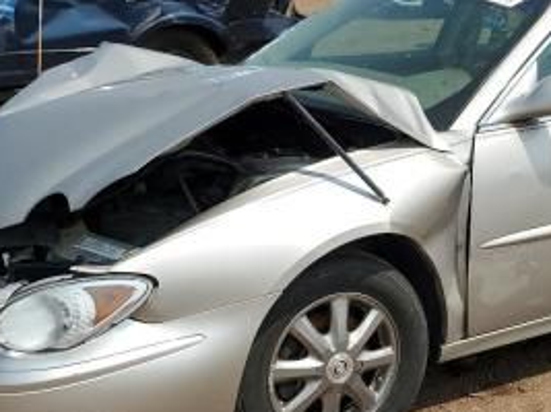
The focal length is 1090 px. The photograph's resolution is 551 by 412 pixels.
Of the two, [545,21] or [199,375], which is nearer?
[199,375]

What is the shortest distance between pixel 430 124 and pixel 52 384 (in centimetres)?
151

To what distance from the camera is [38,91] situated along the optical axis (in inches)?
170

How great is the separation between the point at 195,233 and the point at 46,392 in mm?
590

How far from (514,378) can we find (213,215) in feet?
5.15

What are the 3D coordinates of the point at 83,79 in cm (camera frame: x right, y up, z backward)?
(-73, 49, -434)

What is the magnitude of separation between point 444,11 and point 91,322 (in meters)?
2.04

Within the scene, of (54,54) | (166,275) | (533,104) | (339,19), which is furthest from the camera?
(54,54)

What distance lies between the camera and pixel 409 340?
3.50 meters

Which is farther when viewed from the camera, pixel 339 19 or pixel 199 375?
pixel 339 19

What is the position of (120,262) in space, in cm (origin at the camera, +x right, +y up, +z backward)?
(-42, -16, -309)

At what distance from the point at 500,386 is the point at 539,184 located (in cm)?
86

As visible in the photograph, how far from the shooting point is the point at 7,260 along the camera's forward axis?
3.32m

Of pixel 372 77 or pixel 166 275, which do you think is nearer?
pixel 166 275

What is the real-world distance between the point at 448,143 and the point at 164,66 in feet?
4.32

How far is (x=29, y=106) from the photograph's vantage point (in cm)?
415

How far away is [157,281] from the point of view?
3.06 metres

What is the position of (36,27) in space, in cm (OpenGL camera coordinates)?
(-179, 135, -856)

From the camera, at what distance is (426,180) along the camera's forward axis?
3.49 meters

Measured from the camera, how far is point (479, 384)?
4.09 meters

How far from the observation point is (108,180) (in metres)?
3.21

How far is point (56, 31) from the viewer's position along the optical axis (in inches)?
340

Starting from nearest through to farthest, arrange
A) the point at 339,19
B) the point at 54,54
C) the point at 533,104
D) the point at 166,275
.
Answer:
the point at 166,275 < the point at 533,104 < the point at 339,19 < the point at 54,54
